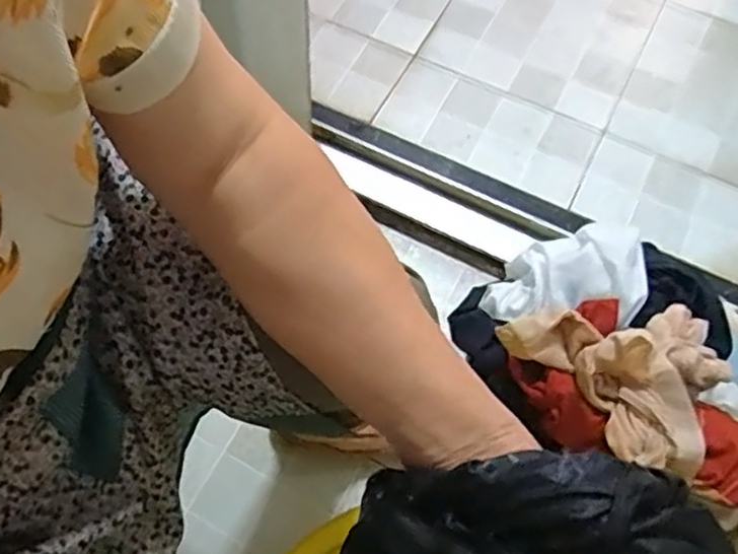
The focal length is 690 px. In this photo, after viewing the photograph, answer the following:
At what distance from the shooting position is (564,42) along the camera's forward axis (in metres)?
1.138

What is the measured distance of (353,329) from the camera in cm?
34.2

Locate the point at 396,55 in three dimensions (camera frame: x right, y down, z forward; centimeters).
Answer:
(4.3, -34.7, 108.4)

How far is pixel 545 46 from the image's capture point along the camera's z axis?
1.131 meters

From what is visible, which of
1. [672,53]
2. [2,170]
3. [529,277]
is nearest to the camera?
[2,170]

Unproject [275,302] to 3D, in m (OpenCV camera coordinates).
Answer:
(-0.048, 0.013, 0.352)

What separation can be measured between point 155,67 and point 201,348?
190 millimetres

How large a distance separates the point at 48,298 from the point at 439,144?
753 mm

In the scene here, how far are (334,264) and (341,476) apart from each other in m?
0.542

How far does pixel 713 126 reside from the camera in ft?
3.480

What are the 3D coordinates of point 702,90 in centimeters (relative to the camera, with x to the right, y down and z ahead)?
(50.8, -28.5, 109.1)

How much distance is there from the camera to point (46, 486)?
399 millimetres

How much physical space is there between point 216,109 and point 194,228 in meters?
0.069

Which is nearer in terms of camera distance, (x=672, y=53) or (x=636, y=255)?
(x=636, y=255)

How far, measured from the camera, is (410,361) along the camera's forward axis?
1.121ft

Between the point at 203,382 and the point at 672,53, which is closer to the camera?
the point at 203,382

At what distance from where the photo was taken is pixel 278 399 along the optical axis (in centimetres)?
42.7

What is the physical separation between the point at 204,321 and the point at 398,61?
775 mm

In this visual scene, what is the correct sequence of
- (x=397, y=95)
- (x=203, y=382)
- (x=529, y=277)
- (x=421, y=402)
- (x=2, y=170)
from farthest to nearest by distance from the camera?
(x=397, y=95) → (x=529, y=277) → (x=203, y=382) → (x=421, y=402) → (x=2, y=170)

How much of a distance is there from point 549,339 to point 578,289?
9.6cm

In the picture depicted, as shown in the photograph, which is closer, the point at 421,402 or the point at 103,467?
the point at 421,402

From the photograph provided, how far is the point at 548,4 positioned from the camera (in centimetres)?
115.3

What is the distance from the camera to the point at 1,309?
0.960ft
